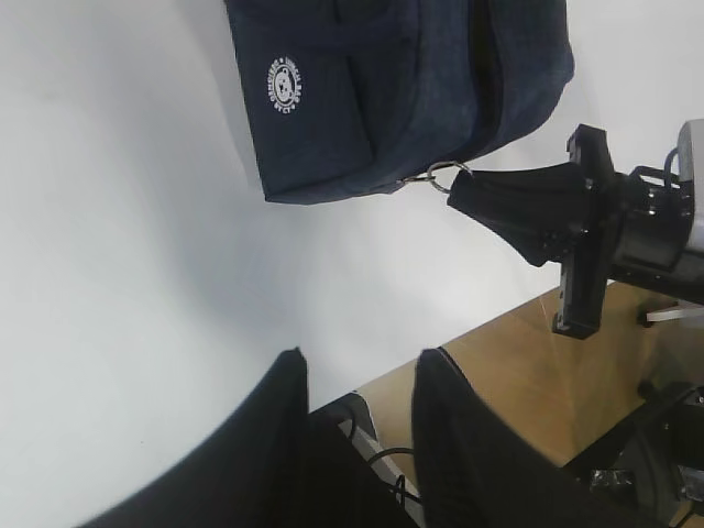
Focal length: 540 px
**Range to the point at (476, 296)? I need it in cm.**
About 52 cm.

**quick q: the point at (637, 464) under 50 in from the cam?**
Yes

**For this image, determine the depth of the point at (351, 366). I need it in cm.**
Looks like 45 cm.

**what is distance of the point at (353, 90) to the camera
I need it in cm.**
It's about 28 cm away.

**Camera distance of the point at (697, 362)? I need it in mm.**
Close to 2195 mm.

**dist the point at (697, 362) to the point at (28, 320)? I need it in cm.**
About 248 cm apart.

